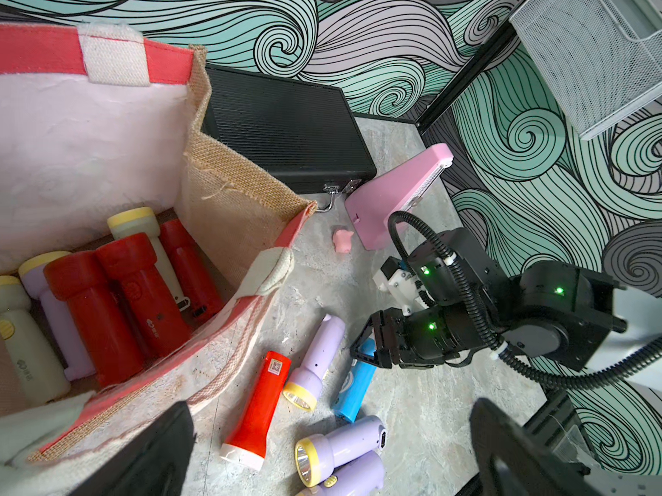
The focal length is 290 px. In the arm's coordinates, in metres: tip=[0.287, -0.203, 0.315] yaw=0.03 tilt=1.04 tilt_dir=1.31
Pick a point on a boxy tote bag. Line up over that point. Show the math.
Boxy tote bag: pixel (233, 198)
Where the gripper would land: (214, 412)
Gap right in the picture: about -0.037 m (measured parallel to the ground, though from here the point appears right of the landing spot)
Gap up in the picture: about 0.144 m
Picture right, in the arm's axes = (cos(yaw), sin(yaw)) = (cos(0.03), sin(0.03)) = (1.000, 0.030)
Picture up, in the arm's axes = (-sin(yaw), cos(yaw)) = (-0.030, 1.000)
Move = gap right * picture right + gap up * picture up = -0.037 * (1.000, 0.030) + 0.144 * (-0.030, 1.000) = (-0.041, 0.143) m
New position = tip + move = (0.287, -0.203) + (-0.041, 0.143) = (0.246, -0.060) m
Distance to move = sqrt((-0.041)^2 + 0.143^2) = 0.149 m
Lined up already (within 0.02 m)? 0.149 >= 0.02, so no
